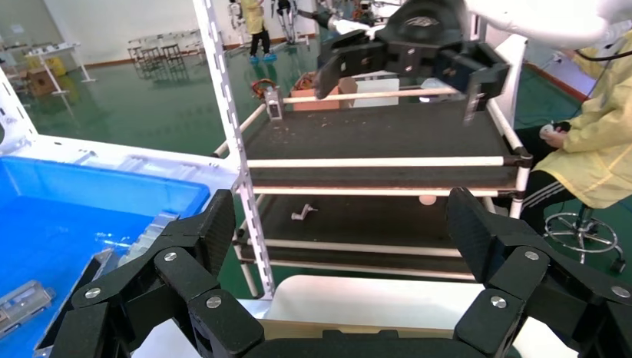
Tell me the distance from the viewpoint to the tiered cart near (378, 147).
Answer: Approx. 1.28 m.
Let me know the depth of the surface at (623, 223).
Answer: Approx. 2.08 m.
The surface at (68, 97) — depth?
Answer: Approx. 4.63 m.
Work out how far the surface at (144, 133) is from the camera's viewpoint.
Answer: Approx. 3.73 m.
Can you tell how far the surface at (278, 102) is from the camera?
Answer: Approx. 1.66 m.
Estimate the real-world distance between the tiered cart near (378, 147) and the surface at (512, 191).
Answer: Approx. 0.48 m.
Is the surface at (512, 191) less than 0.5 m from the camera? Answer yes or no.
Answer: No.
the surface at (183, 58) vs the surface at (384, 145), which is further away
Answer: The surface at (183, 58).
